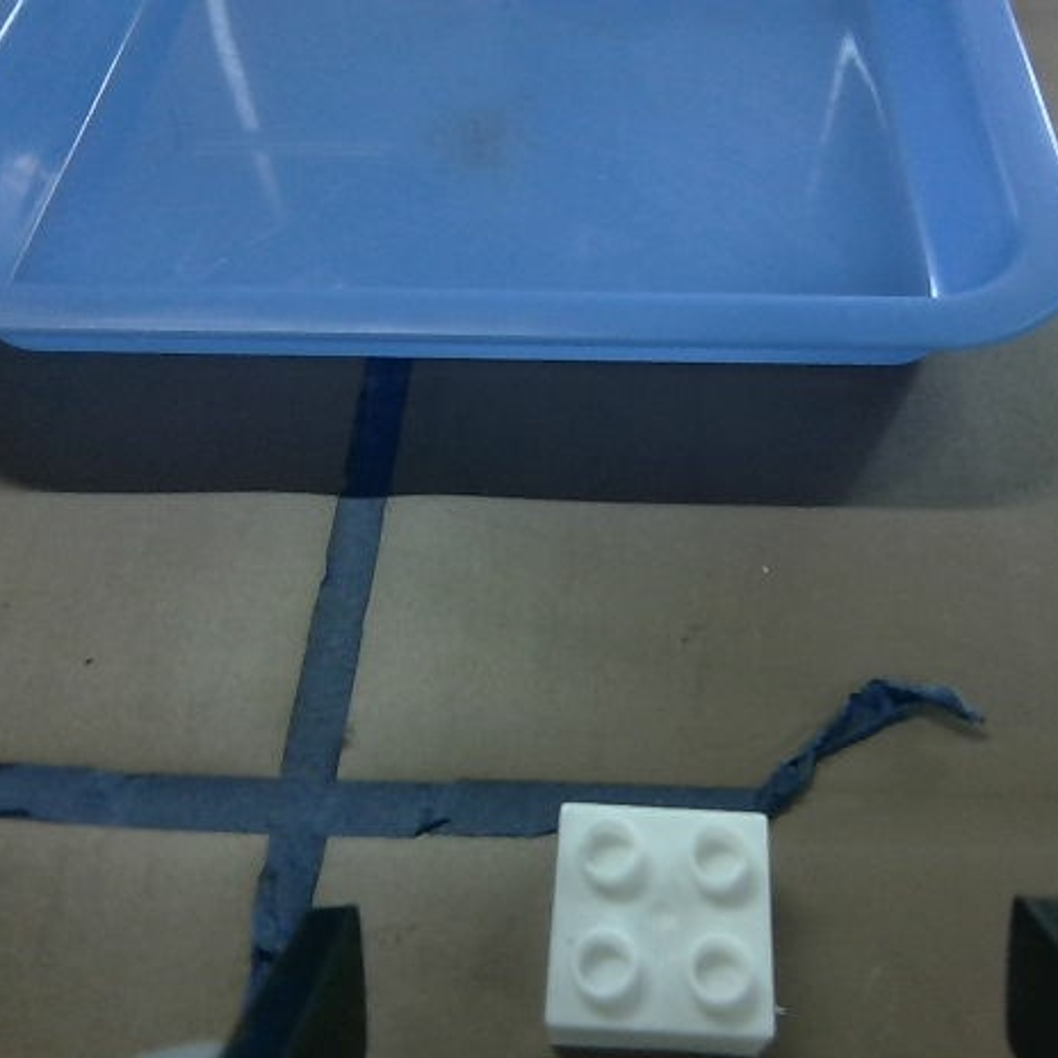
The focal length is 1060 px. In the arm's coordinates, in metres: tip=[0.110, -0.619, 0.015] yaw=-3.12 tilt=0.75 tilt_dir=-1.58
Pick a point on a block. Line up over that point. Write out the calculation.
Block: at (660, 963)
Going straight down, the gripper lands at: (680, 929)
Error right in the picture ≈ -0.003 m
Error up in the picture ≈ -0.007 m
Picture right, in the arm's axes = (cos(yaw), sin(yaw)) = (cos(-3.12), sin(-3.12)) = (-1.000, -0.022)
Picture up, in the arm's axes = (-sin(yaw), cos(yaw)) = (0.022, -1.000)
Move = error right × picture right + error up × picture up = -0.003 × (-1.000, -0.022) + (-0.007) × (0.022, -1.000) = (0.003, 0.007) m
New position = tip + move = (0.110, -0.619) + (0.003, 0.007) = (0.113, -0.612) m
Distance to move = √(0.003² + 0.007²) = 0.008 m
Already lined up (within 0.02 m)? 0.008 < 0.02, so yes
